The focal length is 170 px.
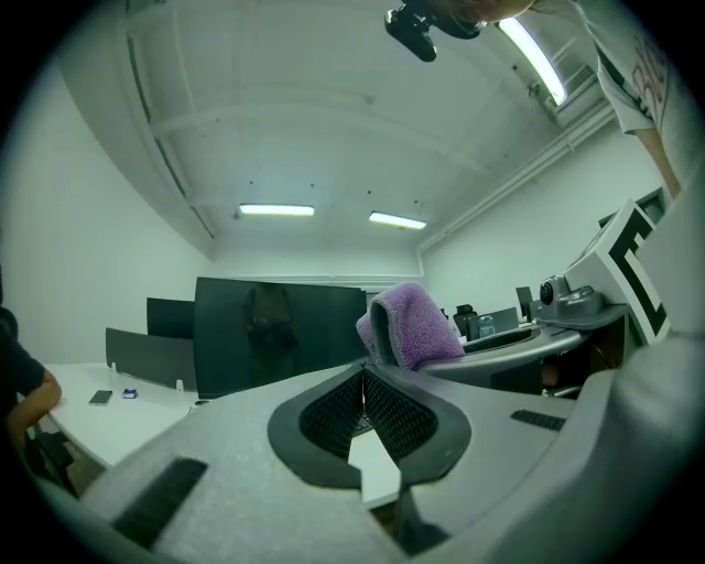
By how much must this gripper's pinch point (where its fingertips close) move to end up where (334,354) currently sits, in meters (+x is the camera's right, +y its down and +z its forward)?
(-0.095, 0.217, 0.471)

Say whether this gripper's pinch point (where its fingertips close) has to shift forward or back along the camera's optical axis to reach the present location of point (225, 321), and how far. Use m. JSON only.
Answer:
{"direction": "forward", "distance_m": 0.304}

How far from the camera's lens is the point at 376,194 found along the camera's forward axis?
306.7 cm

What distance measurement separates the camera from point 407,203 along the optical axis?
3304mm

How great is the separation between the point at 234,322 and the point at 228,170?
314.1cm

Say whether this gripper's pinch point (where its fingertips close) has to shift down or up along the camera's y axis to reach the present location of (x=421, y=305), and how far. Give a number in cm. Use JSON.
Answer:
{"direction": "up", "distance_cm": 3.6}

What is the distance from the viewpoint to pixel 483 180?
2553 millimetres

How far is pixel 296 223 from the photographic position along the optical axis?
3587 mm

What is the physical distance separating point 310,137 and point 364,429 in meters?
2.98

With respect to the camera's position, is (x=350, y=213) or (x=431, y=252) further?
(x=431, y=252)

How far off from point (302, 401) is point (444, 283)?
4.14 m

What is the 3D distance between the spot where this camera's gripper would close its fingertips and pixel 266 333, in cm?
48.5

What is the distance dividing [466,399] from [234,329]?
0.57 meters

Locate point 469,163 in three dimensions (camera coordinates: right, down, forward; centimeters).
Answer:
(198.3, -208.9, 225.4)

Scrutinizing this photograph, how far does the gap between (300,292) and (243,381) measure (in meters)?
0.34

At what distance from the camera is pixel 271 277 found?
3392 millimetres

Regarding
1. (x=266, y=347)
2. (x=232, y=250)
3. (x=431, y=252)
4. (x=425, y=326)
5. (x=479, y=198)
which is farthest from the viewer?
(x=431, y=252)

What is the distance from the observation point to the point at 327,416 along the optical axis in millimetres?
70

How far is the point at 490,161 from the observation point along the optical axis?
2119mm

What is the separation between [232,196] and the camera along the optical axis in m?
2.59

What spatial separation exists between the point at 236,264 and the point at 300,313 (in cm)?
378.0

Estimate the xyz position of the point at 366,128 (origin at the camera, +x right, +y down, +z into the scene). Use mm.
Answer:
(114, -2111, 1815)

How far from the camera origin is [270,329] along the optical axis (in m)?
0.48

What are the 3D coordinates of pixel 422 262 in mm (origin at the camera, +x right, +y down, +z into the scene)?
(1738, -496, 4301)

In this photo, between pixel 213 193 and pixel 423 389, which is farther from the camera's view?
pixel 213 193

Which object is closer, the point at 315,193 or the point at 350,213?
the point at 315,193

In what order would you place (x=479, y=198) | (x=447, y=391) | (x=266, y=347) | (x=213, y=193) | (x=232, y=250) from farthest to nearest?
(x=232, y=250), (x=479, y=198), (x=213, y=193), (x=266, y=347), (x=447, y=391)
